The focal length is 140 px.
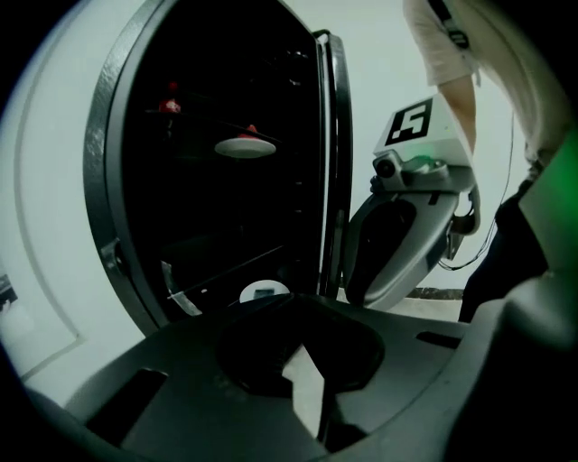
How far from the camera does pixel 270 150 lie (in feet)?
0.930

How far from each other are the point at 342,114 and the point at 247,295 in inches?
21.79

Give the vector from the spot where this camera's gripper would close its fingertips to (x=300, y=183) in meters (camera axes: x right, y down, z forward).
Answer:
(0.012, -0.168, 0.216)

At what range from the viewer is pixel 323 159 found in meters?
0.290

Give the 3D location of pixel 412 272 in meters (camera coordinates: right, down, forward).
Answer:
(0.069, 0.024, 0.061)

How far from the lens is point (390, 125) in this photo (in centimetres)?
10.9

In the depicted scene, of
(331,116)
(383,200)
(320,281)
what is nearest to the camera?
(383,200)

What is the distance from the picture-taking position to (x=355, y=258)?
9.7 cm

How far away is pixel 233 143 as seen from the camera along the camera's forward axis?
231mm

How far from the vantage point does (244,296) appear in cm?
38.5

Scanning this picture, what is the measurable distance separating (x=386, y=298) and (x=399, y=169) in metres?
0.109

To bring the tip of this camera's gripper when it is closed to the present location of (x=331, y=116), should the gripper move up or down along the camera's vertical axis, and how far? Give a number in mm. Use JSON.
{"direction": "up", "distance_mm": 316}

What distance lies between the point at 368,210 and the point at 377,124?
66.3 centimetres

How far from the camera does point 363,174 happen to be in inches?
22.99

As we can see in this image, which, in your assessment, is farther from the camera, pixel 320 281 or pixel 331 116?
pixel 320 281

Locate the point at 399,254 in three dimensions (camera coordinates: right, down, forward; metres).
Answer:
(0.066, 0.016, 0.071)

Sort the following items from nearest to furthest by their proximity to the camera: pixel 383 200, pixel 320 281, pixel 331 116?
pixel 383 200 → pixel 331 116 → pixel 320 281

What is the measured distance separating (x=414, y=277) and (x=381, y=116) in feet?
2.488

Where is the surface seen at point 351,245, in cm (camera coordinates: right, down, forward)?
(5.2, 1.4, 11.2)

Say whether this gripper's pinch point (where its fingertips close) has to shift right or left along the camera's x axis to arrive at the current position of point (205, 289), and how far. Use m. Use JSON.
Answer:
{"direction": "left", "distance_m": 0.304}

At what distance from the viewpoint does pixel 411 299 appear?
24.69 inches

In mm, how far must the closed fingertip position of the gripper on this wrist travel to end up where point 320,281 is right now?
309

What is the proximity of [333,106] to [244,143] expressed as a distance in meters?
0.224

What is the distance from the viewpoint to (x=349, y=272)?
3.69 inches

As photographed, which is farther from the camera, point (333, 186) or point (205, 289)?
point (205, 289)

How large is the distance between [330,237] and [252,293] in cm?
29.5
